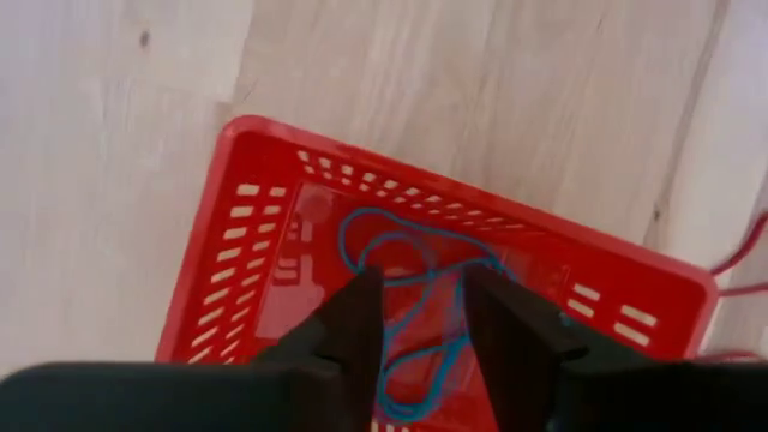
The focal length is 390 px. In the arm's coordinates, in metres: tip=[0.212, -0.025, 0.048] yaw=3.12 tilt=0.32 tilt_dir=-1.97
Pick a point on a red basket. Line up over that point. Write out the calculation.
Red basket: pixel (240, 216)
Spot straight below the gripper: (396, 258)
Offset right in the picture ~ -0.053 m
Offset up in the picture ~ 0.020 m
Picture right, in the arm's axes = (cos(yaw), sin(yaw)) = (cos(3.12), sin(3.12)) = (-1.000, 0.022)
Picture up, in the arm's axes = (-sin(yaw), cos(yaw)) = (-0.022, -1.000)
Move = offset right * picture right + offset up * picture up = -0.053 * (-1.000, 0.022) + 0.020 * (-0.022, -1.000) = (0.053, -0.021) m
Target = tip + move = (0.212, -0.025) + (0.053, -0.021) = (0.265, -0.046) m
Distance to move = sqrt(0.053**2 + (-0.021)**2) = 0.057 m
Already lined up (within 0.02 m)? 0.057 >= 0.02, so no
